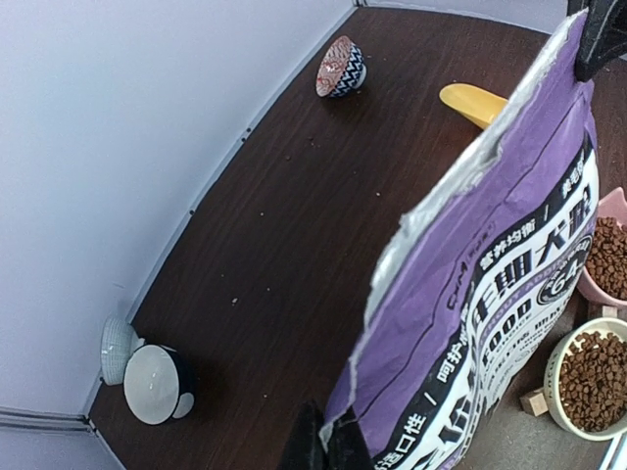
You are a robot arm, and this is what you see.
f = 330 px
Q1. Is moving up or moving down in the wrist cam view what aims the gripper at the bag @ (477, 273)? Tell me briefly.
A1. Go up.

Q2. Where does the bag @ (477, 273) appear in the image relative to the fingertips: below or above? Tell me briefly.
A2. In the image, the bag @ (477, 273) is above the fingertips.

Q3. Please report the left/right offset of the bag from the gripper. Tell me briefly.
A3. About 0.065 m right, I think.

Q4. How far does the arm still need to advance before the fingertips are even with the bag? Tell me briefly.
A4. Still 0.052 m.

